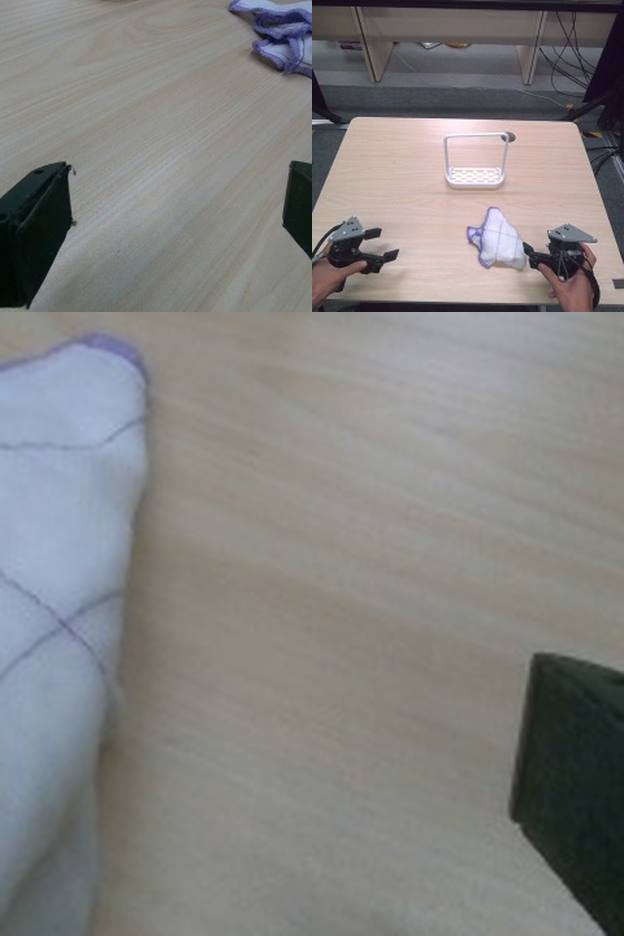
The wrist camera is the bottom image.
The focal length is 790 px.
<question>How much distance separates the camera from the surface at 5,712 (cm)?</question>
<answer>12.0 centimetres.</answer>
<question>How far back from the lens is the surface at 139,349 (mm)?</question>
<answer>224 millimetres.</answer>
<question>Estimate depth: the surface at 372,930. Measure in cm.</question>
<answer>14.0 centimetres.</answer>
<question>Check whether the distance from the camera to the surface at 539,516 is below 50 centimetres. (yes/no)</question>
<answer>Yes.</answer>
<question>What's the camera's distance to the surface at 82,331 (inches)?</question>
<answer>8.9 inches.</answer>
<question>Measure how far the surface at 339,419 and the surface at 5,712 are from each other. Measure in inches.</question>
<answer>5.0 inches.</answer>
